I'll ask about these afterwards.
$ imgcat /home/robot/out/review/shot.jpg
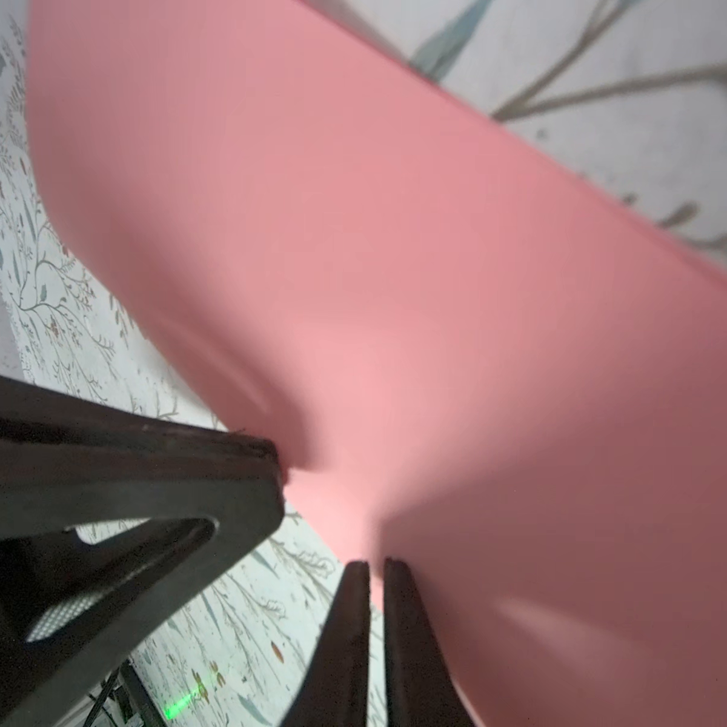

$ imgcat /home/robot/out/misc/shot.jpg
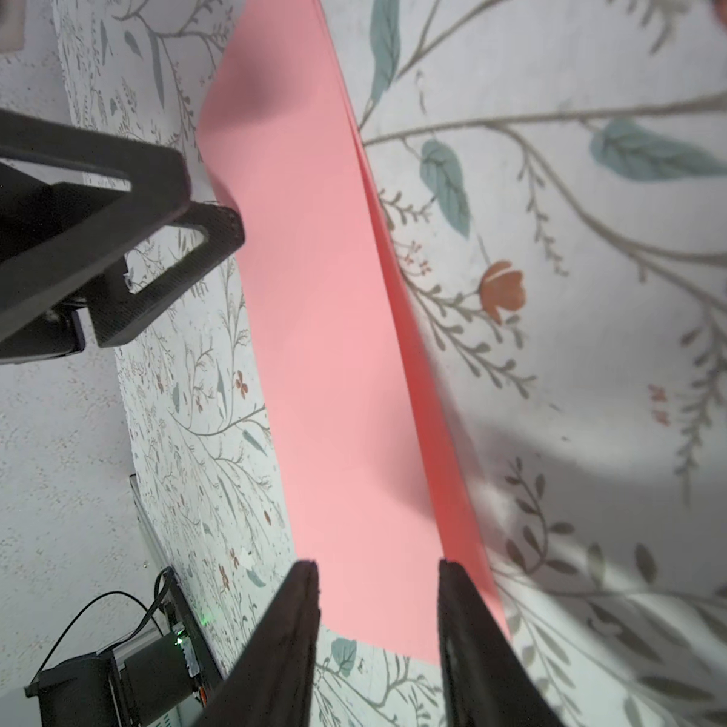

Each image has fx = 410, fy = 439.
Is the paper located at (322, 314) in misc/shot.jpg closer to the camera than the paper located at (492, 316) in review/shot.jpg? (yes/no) no
